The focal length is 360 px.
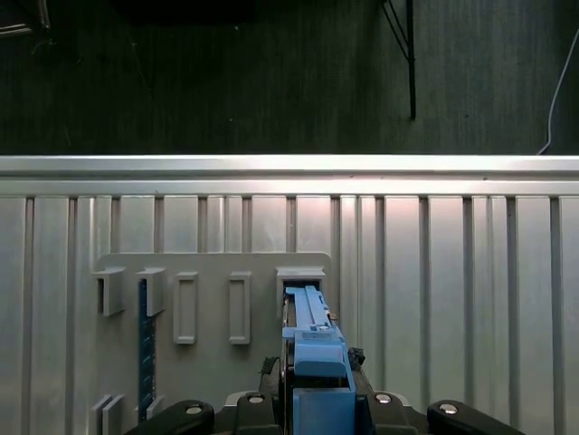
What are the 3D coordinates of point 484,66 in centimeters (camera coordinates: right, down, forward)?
(63.9, -50.7, 116.1)

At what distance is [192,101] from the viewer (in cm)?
114.3

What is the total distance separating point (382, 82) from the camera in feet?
3.767

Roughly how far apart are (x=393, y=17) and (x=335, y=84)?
272 millimetres

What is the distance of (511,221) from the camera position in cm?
32.4

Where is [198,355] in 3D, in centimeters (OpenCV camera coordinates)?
(-7.9, 11.6, 30.8)

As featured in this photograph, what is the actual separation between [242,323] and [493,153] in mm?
1135

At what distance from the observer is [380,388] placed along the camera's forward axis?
0.316 m

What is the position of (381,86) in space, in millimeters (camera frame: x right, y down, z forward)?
(295, -434, 1148)

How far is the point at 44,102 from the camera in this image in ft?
3.785

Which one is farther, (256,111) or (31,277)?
(256,111)

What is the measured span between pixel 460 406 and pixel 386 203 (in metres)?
0.231

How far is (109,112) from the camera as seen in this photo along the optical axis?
3.760ft

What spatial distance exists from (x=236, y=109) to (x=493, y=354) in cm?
101.6

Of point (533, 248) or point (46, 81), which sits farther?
point (46, 81)

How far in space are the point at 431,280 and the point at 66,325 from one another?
32.8 centimetres

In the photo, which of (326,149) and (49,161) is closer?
(49,161)

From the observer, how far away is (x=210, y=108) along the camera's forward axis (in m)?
1.142

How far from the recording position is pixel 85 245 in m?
0.317

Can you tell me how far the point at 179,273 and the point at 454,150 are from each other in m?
1.079

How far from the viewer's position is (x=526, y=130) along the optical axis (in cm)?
115.0
